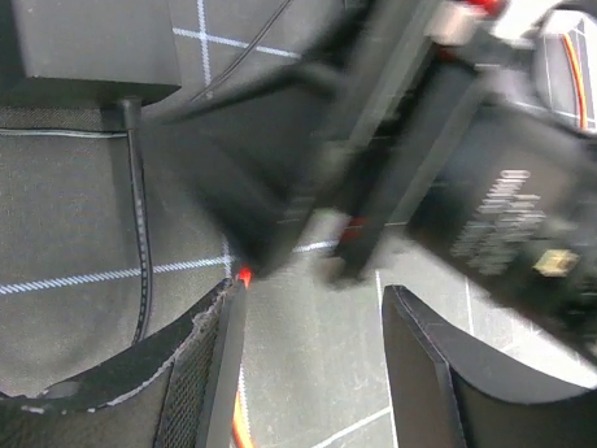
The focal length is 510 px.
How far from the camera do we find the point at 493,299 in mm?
146

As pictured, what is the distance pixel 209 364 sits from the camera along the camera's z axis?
0.340 feet

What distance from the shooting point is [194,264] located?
23.5 cm

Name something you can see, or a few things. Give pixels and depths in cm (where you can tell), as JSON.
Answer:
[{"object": "thin black lead", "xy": [142, 257], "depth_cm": 21.8}, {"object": "red glint", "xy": [245, 273]}]

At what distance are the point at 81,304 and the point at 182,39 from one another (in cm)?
12.8

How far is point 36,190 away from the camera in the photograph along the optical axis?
0.640 feet

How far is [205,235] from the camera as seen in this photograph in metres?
0.240

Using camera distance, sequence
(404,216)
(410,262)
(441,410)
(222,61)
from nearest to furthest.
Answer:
(441,410), (404,216), (222,61), (410,262)

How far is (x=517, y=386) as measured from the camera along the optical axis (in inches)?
2.86

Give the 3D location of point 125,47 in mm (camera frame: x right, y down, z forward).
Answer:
(-61, -62, 183)

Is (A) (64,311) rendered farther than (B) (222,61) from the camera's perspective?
No

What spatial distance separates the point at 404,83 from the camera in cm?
12.8

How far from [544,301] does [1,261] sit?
7.09 inches

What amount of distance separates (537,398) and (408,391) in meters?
0.046

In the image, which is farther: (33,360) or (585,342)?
(33,360)

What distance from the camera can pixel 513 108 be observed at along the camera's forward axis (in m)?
0.142

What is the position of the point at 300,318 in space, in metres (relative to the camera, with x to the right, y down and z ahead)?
(0.001, 0.051, 0.273)

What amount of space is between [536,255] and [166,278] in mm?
153
